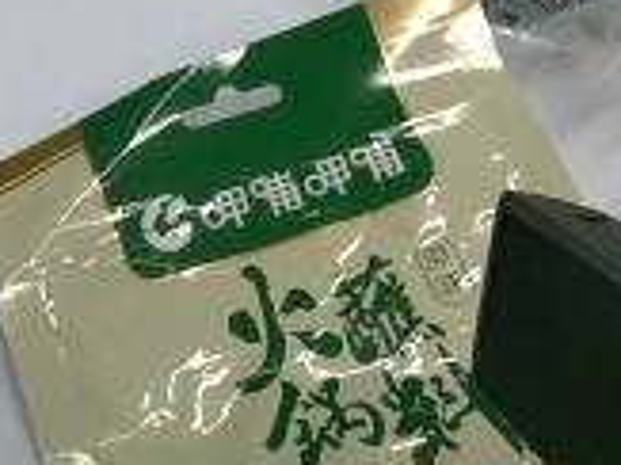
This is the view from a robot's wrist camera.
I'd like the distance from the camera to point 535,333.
Roughly 10.5 cm.
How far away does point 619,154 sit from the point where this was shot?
Roughly 23.0 cm.
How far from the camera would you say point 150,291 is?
Roughly 17.8 cm from the viewpoint.
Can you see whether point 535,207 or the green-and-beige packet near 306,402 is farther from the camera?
I'd go with the green-and-beige packet near 306,402.
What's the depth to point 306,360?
Approximately 17.6 cm.
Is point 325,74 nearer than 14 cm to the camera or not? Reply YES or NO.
NO
